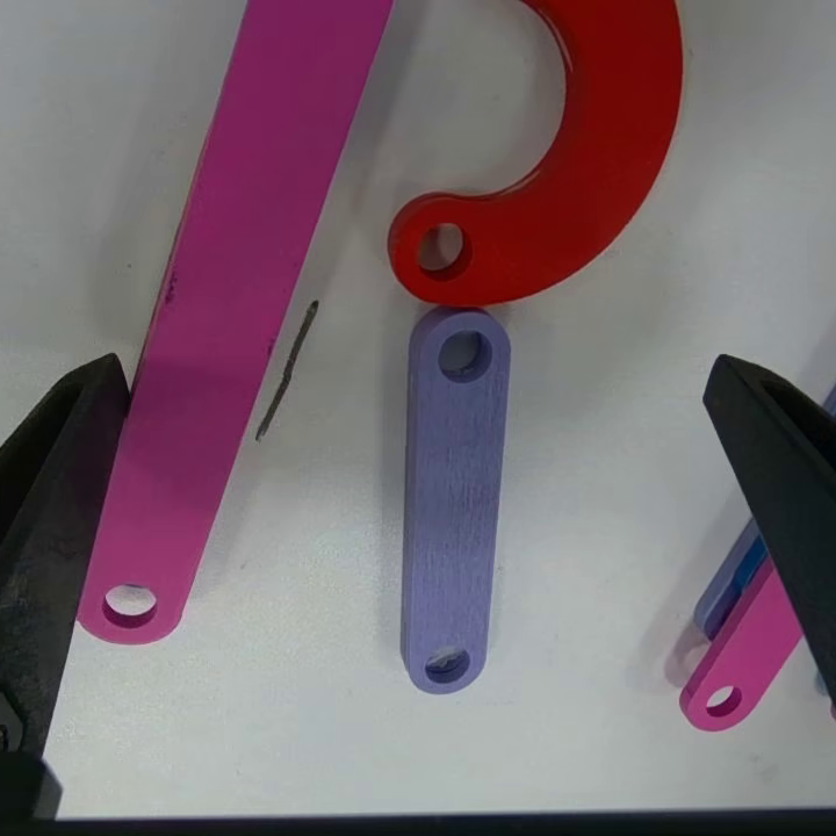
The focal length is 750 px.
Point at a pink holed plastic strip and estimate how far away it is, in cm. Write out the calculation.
Location: (308, 38)
Opposite edges: (161, 290), (279, 330)
Apparent size = sqrt((279 - 161)**2 + (330 - 290)**2) = 125 px
Physical size ~ 2.0 cm
Depth = focal length * physical size / apparent size = 750 * 2.0 / 125 = 12.0 cm
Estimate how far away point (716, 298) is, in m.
0.150
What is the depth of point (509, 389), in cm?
14.9
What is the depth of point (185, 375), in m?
0.126
